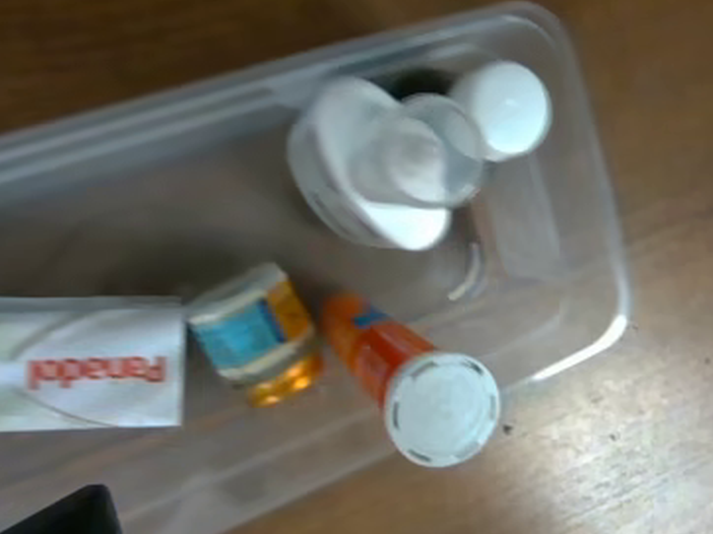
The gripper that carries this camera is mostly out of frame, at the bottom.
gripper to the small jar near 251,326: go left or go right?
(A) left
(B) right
A
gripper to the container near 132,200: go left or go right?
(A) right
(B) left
B
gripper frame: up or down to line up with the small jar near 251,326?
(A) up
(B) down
B
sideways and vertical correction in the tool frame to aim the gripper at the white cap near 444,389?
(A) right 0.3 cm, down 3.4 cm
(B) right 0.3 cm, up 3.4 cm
A
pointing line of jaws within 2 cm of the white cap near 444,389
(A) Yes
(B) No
B
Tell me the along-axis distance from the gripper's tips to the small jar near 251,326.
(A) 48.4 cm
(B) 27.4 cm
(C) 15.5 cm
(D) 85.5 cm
C
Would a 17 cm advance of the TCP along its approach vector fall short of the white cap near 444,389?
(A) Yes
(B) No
B
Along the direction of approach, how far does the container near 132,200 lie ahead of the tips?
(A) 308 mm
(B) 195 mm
B
